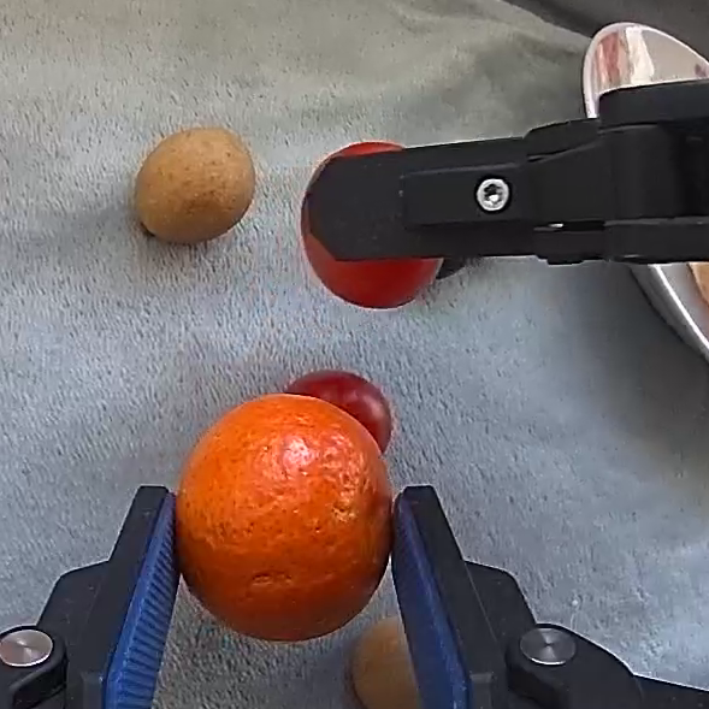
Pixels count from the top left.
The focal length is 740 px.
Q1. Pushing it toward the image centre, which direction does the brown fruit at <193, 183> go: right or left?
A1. right

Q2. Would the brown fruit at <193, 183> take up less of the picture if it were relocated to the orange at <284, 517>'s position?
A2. no

